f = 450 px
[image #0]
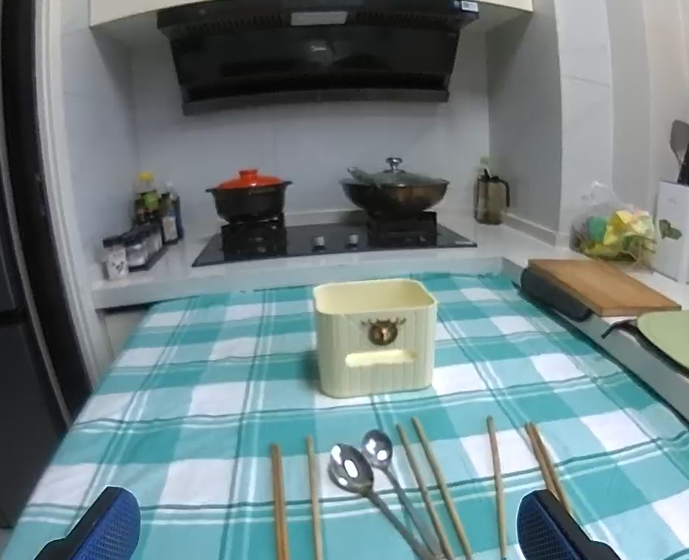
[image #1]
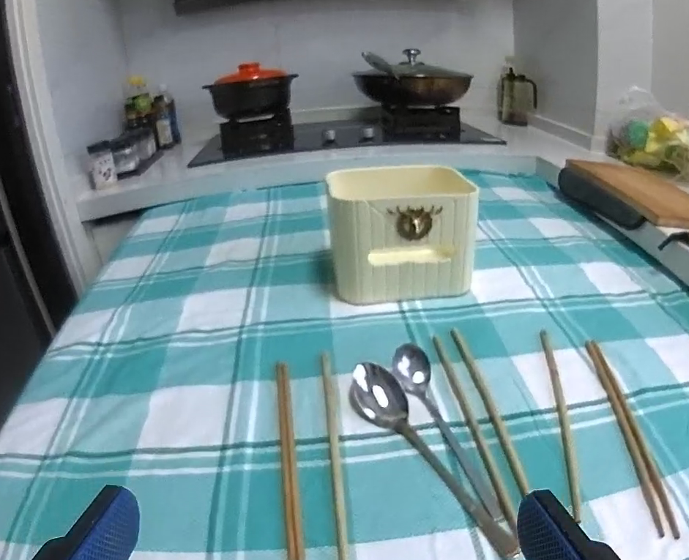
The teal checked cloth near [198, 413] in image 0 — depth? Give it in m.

0.575 m

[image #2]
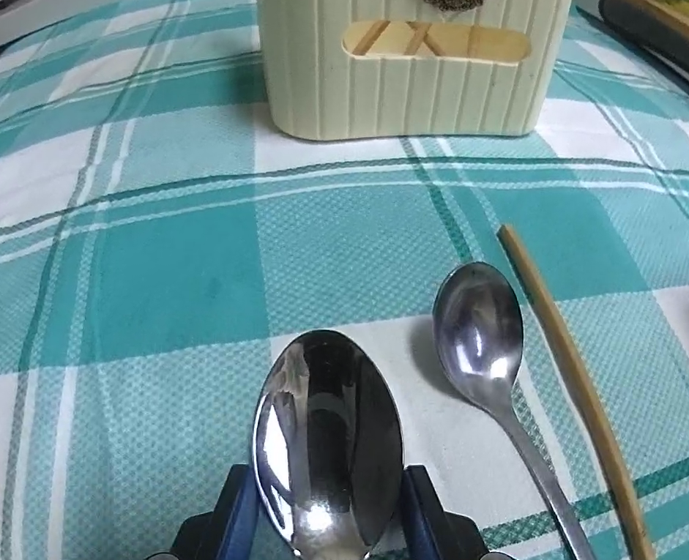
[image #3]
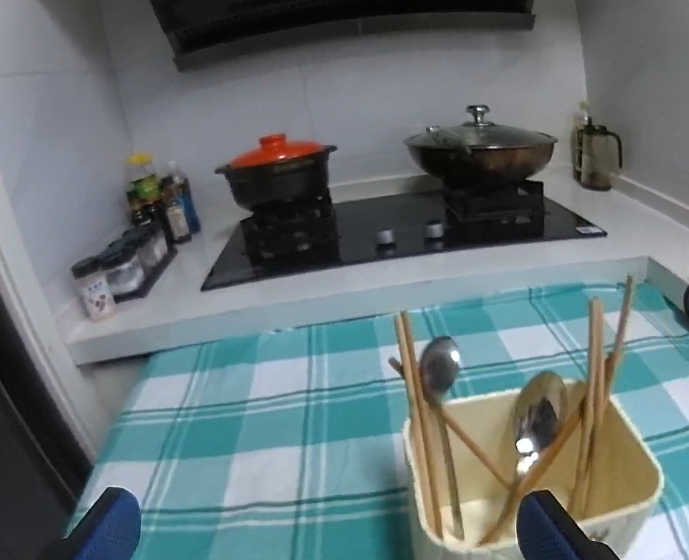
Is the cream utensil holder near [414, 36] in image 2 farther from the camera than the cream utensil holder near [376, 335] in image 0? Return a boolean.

false

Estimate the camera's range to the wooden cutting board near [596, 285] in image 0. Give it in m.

0.815 m

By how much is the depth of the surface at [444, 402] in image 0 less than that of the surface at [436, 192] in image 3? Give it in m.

0.561 m

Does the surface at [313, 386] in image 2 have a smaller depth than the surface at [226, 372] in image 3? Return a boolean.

true

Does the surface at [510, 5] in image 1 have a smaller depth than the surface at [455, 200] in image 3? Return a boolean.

false

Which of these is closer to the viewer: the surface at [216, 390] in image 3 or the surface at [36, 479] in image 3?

the surface at [216, 390] in image 3

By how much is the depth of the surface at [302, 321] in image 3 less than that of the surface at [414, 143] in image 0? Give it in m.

0.892 m

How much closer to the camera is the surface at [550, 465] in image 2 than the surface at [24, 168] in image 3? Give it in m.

0.509 m

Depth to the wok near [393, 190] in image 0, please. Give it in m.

1.216 m

